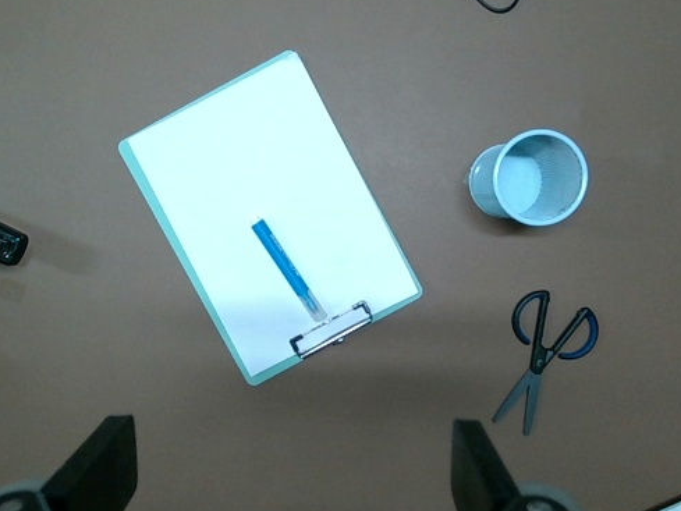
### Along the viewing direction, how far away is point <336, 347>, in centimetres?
60.7 cm

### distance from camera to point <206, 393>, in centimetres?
61.0 cm

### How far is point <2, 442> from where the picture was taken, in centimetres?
61.2 cm

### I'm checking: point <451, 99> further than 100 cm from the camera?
No

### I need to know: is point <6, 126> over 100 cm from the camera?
No

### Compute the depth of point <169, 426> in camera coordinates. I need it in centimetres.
61.2 cm

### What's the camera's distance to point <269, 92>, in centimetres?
58.6 cm

